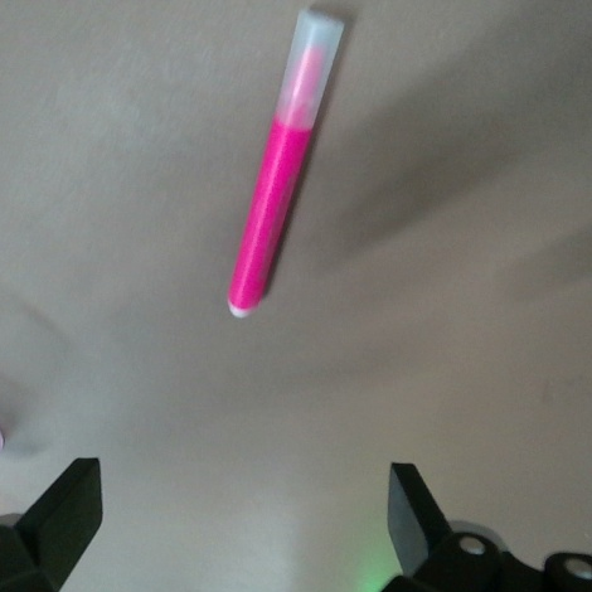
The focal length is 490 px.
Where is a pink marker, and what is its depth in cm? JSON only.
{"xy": [318, 32], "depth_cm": 16.4}
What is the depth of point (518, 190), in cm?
18.4
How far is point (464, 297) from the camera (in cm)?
21.8
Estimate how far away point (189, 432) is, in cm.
33.6
